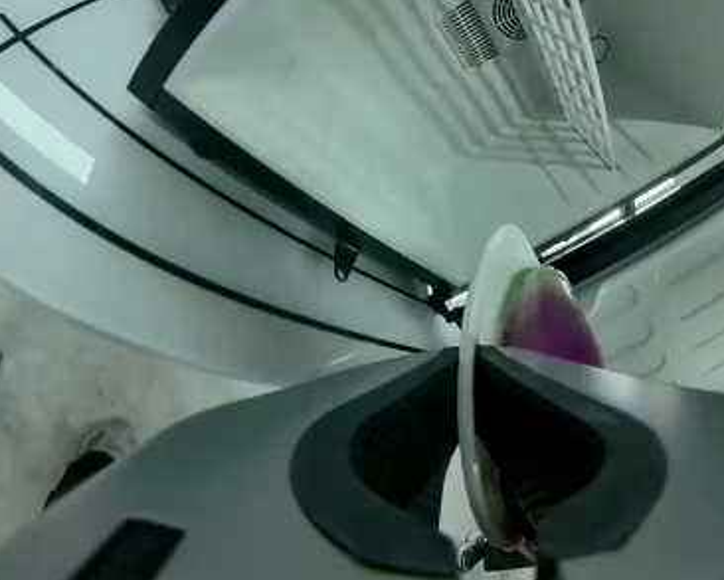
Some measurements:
> quick q: point (194,240) farther from cam than point (511,210)? Write 1 for yes and 0 for no.
0
> Which of the two, point (632,414) or point (689,187), is further from the camera?
point (689,187)
> I need to know: is point (388,145) over 20 cm from the camera? Write 1 for yes and 0 for no.
1
> please estimate depth for point (632,64)
Give it in cm. Roughly is fine.
22
> Please report the distance between the lens and point (505,371). Give it in cm. Roughly is fine.
9
> Length of the straight line joining point (194,240) and point (388,145)? Give it in cm. Roughly is fine.
29
> How much distance lies between point (505,371) and point (632,64), point to point? Give it in cm. Roughly is fine.
48
> I'm wondering how far point (632,414) is from point (511,210). Give it in cm. Roughly is fine.
37
